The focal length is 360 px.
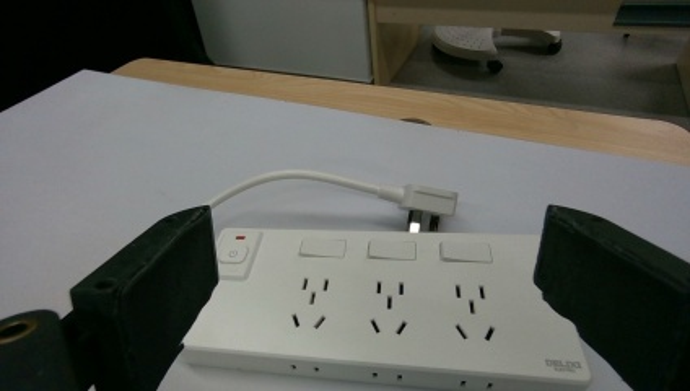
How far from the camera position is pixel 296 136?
0.369m

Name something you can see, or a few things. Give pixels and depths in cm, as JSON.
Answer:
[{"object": "plug", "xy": [423, 201], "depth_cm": 23.7}, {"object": "power strip", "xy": [383, 313], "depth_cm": 19.3}]

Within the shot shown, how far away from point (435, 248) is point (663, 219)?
16.7 centimetres

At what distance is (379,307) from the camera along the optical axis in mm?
196

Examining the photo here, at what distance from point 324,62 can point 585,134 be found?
137.2cm

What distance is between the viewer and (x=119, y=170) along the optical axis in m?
0.364

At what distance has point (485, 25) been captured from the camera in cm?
128.7

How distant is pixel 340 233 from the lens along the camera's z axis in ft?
0.772

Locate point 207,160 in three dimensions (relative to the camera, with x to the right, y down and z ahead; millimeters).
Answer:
(-139, -35, 358)

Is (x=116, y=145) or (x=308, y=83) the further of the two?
(x=308, y=83)

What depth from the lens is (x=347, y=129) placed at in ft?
1.200

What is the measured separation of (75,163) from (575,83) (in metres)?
1.806

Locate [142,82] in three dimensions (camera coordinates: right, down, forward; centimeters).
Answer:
(-29.8, -16.7, 51.9)

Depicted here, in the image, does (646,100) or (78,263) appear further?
(646,100)

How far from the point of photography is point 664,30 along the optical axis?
1078mm

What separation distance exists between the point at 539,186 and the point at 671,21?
4.098ft

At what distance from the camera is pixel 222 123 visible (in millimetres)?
406

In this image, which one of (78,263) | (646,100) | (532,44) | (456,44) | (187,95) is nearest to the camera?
(78,263)
